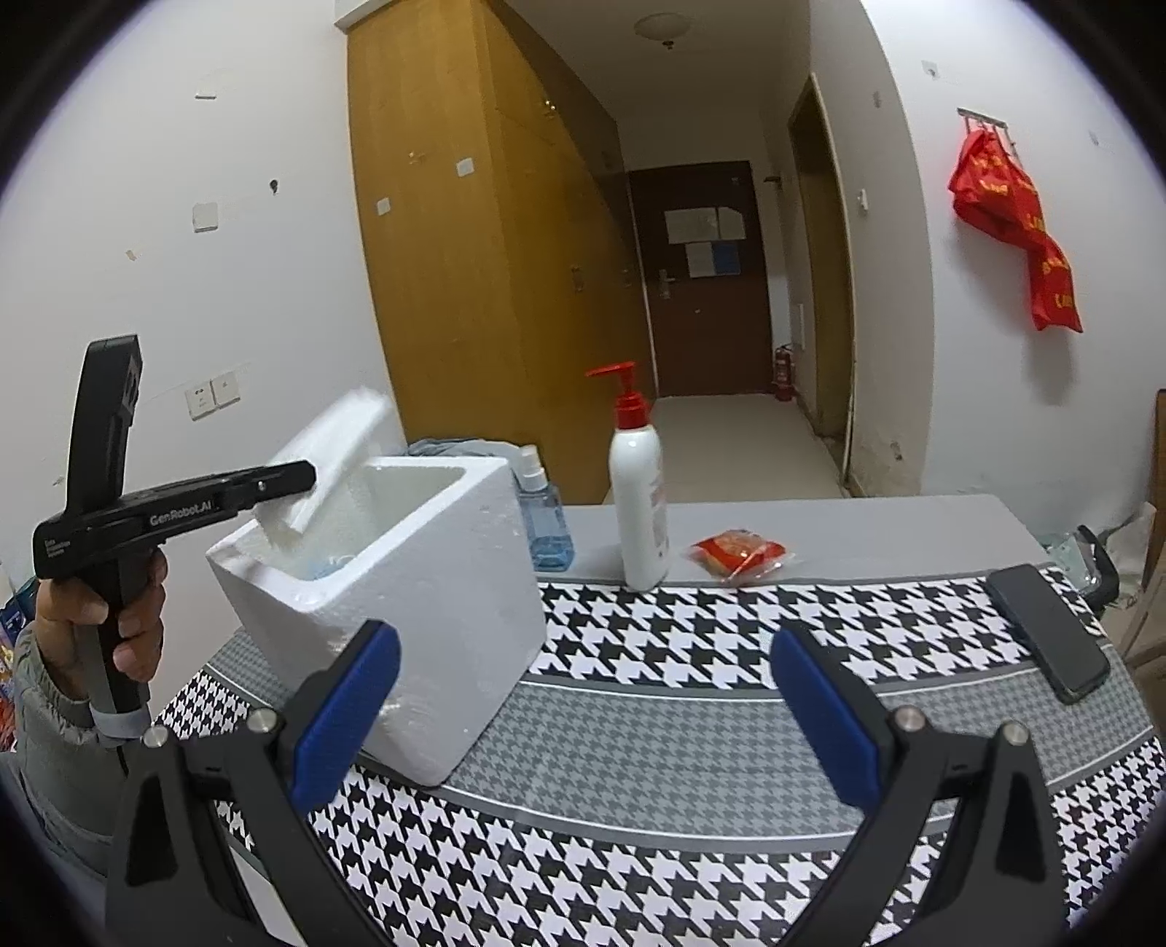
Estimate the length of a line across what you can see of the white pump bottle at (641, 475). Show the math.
Actual size: about 4.4 cm
Opposite edges: (610, 481), (662, 471)
Size in pixels = sqrt((662 - 610)^2 + (481 - 471)^2) = 53 px
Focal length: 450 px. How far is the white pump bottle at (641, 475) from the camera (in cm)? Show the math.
Depth = focal length * actual size / size in pixels = 450 * 4.4 / 53 = 37.4 cm
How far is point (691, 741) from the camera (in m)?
0.252
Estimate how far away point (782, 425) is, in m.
2.869
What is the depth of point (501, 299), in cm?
133.4
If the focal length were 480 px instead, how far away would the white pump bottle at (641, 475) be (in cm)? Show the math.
Depth = focal length * actual size / size in pixels = 480 * 4.4 / 53 = 39.8 cm
